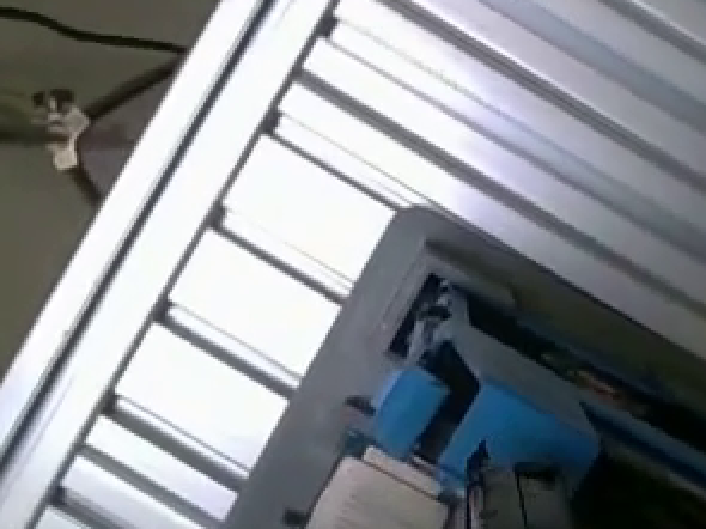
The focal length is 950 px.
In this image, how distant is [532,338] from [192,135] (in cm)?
14.0

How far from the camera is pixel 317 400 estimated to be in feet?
1.104

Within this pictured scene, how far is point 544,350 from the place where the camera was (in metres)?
0.294

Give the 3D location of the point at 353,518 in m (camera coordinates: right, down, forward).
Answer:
(0.001, 0.085, 0.324)

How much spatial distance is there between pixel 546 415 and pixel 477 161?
164mm

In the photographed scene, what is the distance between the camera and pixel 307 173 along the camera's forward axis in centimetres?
33.9

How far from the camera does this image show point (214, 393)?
0.348 metres

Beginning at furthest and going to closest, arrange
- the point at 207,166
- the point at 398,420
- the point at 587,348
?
the point at 207,166 → the point at 587,348 → the point at 398,420

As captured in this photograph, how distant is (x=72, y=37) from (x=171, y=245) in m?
0.896

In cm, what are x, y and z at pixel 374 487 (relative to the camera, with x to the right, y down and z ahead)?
(0.8, 7.4, 32.3)

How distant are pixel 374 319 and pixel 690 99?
0.136m

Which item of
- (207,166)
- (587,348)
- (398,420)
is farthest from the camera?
(207,166)

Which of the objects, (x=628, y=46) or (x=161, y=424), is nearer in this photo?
(x=628, y=46)

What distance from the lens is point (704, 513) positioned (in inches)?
7.49

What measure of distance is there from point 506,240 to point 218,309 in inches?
4.15

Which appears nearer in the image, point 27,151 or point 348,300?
point 348,300

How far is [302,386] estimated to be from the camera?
13.33 inches

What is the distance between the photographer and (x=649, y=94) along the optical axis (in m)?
0.326

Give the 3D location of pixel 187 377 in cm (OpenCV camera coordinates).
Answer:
(-5.8, 4.0, 34.8)

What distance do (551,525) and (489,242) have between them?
0.630 ft

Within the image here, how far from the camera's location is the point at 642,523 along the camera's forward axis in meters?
0.189

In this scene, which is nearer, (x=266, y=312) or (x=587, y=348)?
(x=587, y=348)

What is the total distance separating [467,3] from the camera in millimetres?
330
